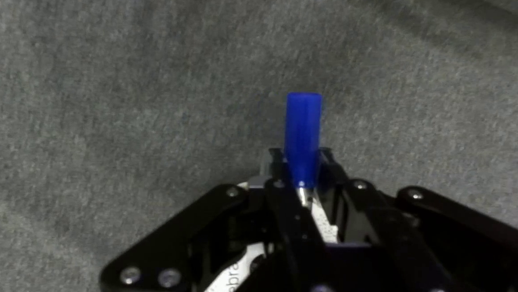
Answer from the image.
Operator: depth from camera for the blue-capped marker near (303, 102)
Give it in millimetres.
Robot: 159 mm.
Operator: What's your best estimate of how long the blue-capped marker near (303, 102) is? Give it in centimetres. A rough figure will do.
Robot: 5 cm.
